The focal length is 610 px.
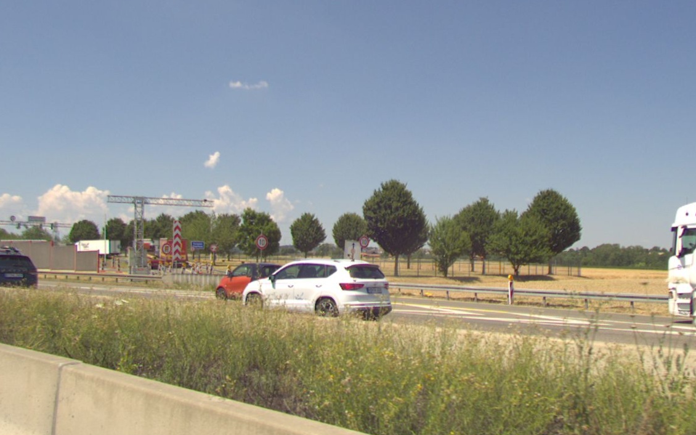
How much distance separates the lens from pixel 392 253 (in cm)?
6775

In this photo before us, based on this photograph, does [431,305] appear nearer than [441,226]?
Yes

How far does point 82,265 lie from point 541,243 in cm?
5102

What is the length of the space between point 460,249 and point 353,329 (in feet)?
179

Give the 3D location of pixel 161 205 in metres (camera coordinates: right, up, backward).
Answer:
(-15.54, 0.98, -51.26)

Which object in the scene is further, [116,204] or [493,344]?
[116,204]

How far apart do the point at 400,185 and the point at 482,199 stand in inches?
541

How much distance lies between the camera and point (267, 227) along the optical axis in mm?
72460

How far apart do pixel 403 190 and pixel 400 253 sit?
6.89 meters

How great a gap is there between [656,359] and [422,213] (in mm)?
57498

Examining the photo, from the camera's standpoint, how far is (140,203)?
50.4 m

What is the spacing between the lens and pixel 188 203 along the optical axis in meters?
52.3

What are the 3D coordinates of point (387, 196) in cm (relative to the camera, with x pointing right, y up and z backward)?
(434, 221, -6697)

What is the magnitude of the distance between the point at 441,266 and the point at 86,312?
206 feet

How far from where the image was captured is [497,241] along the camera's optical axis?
237ft

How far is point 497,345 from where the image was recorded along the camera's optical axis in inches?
459

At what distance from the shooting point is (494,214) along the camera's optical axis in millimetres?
74705

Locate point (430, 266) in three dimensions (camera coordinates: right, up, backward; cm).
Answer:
(910, -530, -6786)

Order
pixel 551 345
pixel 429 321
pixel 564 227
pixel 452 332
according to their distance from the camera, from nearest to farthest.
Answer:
pixel 551 345 → pixel 452 332 → pixel 429 321 → pixel 564 227

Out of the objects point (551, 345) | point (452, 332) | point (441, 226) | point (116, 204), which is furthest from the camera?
point (441, 226)

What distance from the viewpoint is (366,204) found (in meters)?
68.4

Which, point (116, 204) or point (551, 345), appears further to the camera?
point (116, 204)

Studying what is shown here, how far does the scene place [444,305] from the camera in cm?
422
